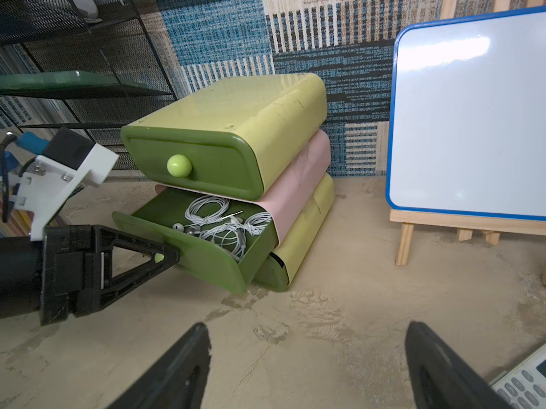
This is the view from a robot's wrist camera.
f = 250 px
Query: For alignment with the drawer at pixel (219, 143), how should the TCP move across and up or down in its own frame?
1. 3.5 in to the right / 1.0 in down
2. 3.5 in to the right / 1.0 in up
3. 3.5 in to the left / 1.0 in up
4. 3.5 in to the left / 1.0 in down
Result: 3
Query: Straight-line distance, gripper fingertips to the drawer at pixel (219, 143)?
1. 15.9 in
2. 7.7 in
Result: 2
